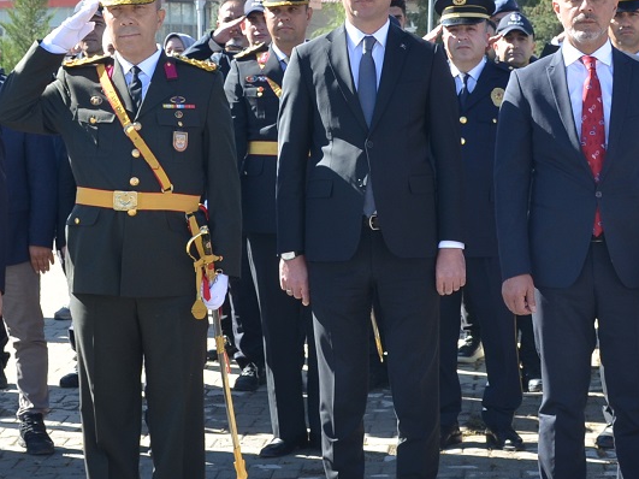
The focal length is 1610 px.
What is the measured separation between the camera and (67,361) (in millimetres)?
11667

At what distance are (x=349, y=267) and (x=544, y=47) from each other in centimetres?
275

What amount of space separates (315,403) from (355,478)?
2.31 m

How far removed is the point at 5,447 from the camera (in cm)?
890

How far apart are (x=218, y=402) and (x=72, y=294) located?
3.59 meters

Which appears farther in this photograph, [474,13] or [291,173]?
[474,13]

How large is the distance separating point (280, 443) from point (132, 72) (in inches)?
111

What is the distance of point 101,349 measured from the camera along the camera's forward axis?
21.0 feet

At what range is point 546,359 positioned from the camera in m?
6.47

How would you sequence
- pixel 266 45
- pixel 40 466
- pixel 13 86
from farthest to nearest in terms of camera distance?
pixel 266 45
pixel 40 466
pixel 13 86

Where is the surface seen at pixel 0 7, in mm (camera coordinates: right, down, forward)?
(-12578, -9128, 62998)

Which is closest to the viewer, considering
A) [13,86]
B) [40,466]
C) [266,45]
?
[13,86]

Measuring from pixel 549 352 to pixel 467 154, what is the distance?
8.33ft

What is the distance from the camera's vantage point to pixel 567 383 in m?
6.45

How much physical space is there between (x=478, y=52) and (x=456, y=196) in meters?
2.69

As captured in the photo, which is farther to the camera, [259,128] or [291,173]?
[259,128]

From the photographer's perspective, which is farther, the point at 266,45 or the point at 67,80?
the point at 266,45

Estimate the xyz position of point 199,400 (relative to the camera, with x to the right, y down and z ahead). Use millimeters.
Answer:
(-484, 643, 6541)

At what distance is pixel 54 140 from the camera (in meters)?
8.54

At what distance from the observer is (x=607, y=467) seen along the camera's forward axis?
799 cm

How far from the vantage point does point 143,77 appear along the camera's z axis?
20.9ft

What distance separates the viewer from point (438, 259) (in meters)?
6.49

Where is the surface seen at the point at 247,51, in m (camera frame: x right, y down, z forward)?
(-0.46, -1.21, 10.28)
